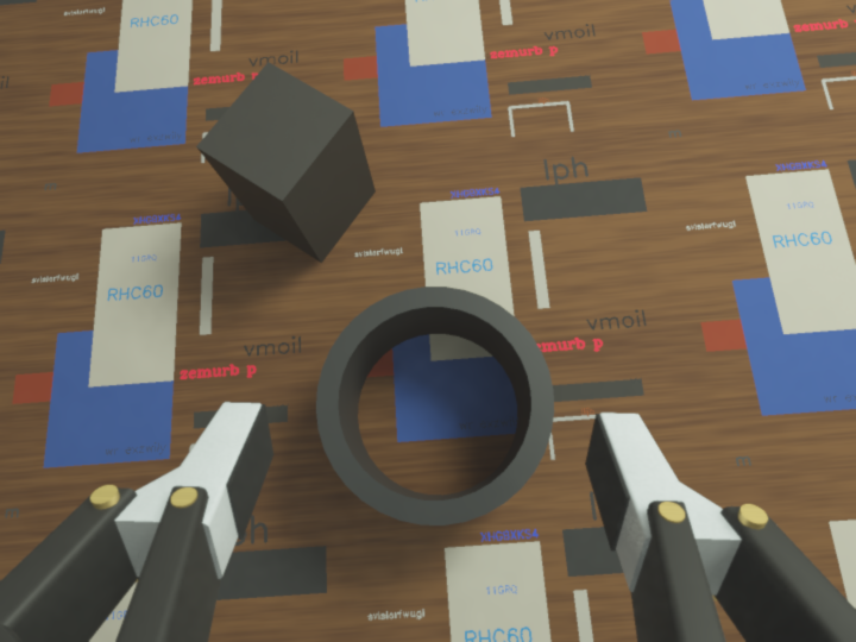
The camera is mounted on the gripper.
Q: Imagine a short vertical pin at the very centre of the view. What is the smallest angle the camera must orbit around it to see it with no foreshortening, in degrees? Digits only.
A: 75
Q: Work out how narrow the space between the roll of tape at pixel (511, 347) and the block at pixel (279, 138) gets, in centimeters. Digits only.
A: 5.0
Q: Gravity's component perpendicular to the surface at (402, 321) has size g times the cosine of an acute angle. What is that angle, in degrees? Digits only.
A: 90
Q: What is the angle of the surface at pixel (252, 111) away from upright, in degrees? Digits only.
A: 90
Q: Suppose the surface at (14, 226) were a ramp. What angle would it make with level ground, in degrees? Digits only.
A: 0
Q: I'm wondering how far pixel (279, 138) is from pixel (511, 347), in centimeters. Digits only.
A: 12.7
